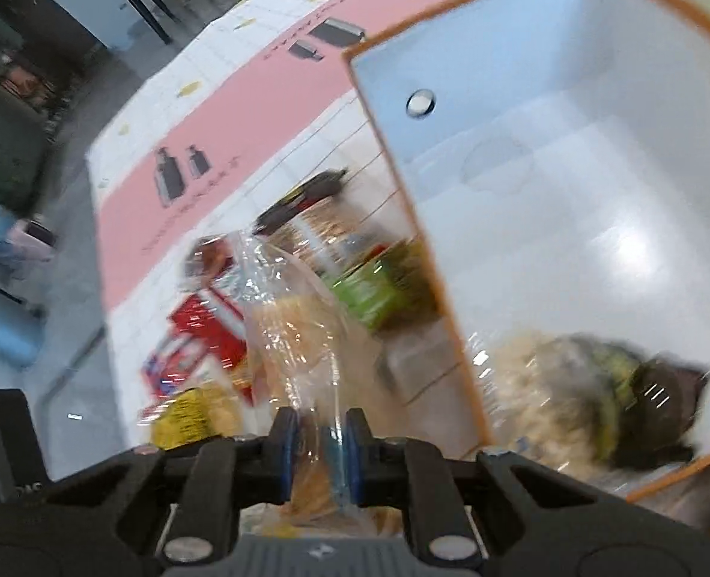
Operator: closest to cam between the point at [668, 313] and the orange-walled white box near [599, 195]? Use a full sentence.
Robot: Comparing how far the point at [668, 313] and the orange-walled white box near [599, 195] are from the camera, the nearer is the point at [668, 313].
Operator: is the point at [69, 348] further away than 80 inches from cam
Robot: No.
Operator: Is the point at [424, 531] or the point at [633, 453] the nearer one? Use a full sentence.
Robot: Of the point at [424, 531] and the point at [633, 453], the one in front from the camera's view is the point at [424, 531].
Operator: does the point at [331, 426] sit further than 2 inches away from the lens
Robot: Yes.
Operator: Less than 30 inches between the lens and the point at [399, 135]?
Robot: Yes.
